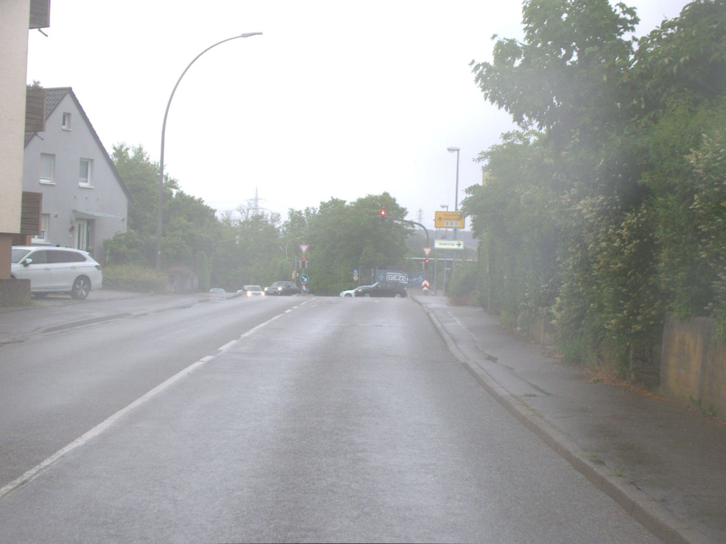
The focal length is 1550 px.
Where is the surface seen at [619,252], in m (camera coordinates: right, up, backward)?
(2.97, 0.23, -18.08)

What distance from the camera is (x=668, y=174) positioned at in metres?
15.6

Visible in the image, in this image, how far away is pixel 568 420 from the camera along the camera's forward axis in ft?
45.2

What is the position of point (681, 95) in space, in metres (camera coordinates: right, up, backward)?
(3.49, 1.92, -17.08)

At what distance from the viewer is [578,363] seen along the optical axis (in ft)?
70.9

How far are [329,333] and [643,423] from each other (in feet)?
53.8

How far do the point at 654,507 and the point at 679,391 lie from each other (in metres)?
7.08

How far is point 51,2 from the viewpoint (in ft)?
132

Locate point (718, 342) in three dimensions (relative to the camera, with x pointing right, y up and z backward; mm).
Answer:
(3323, -652, -14607)

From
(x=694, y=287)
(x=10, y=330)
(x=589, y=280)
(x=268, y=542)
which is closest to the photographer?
(x=268, y=542)

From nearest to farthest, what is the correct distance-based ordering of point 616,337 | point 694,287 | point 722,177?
1. point 722,177
2. point 694,287
3. point 616,337

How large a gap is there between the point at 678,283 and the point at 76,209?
5572cm

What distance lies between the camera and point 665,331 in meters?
17.4

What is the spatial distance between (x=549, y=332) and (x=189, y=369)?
29.5 ft

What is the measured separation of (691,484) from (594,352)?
10.9 metres

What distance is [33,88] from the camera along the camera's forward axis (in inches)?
1538

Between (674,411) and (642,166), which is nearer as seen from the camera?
(674,411)

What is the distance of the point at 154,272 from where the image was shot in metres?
56.4

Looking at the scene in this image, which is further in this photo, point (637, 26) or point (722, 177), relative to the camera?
point (637, 26)

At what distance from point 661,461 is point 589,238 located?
1164 cm

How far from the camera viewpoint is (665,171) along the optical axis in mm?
17218

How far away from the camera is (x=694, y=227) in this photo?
48.9 ft

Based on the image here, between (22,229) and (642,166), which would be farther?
(22,229)
